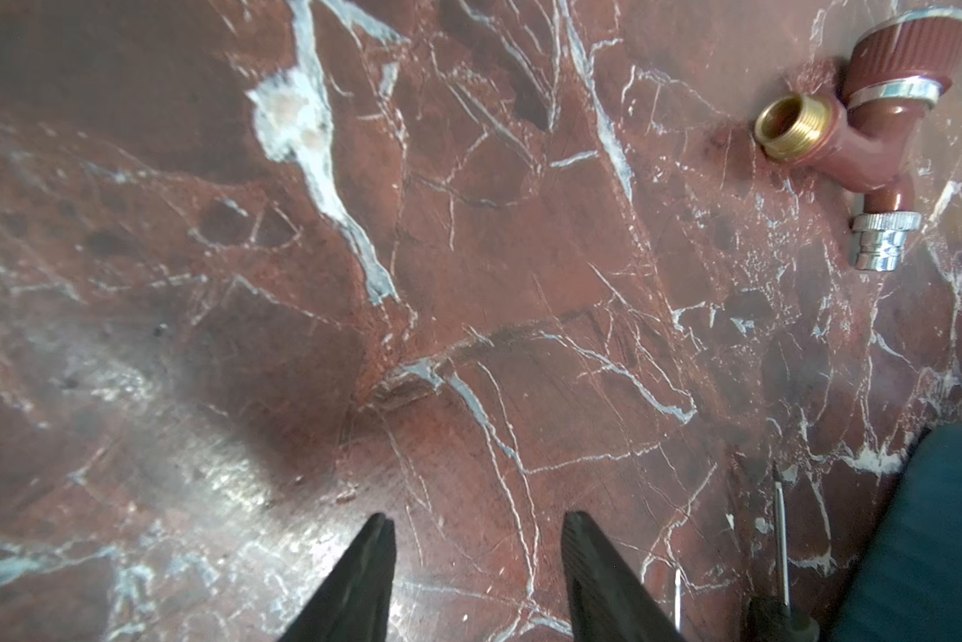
How much space is there between your fingertips and the brown tap fitting, in centimetres? A rough figure will do. Number only.
26
